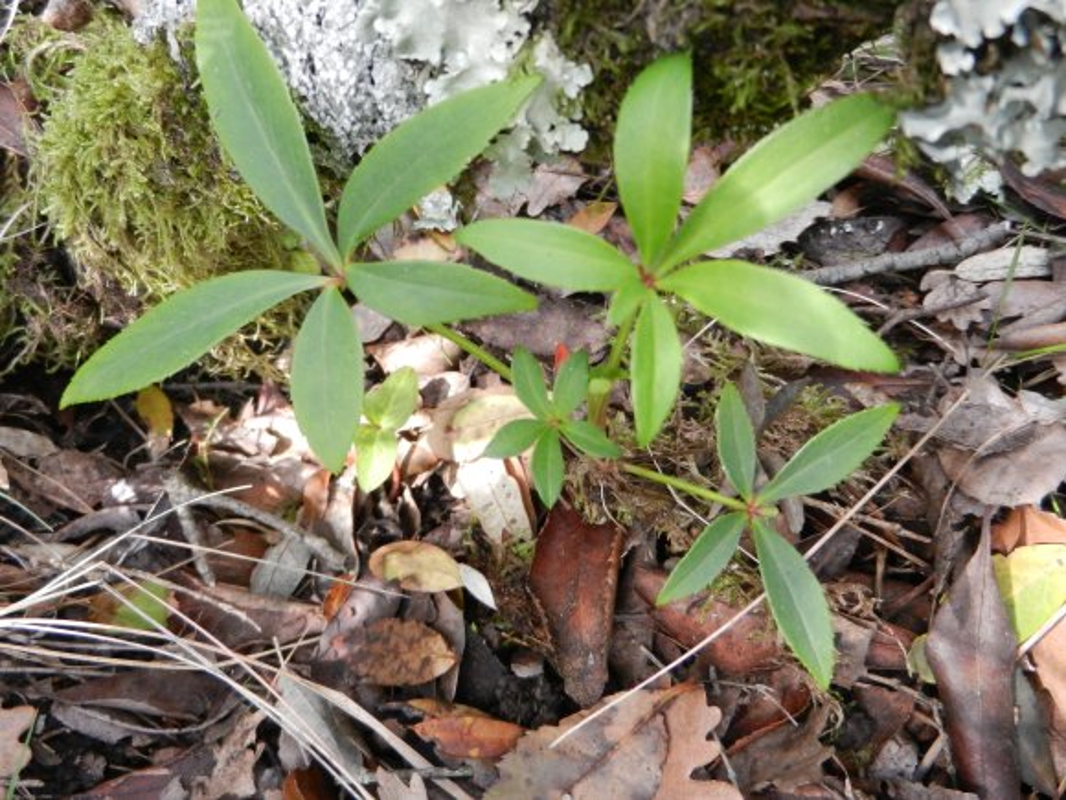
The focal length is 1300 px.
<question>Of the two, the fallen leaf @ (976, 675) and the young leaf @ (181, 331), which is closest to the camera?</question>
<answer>The young leaf.</answer>
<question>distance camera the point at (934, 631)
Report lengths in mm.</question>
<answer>Approx. 375 millimetres.</answer>
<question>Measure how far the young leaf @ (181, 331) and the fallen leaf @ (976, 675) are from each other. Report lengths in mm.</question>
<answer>Approx. 239 millimetres.</answer>
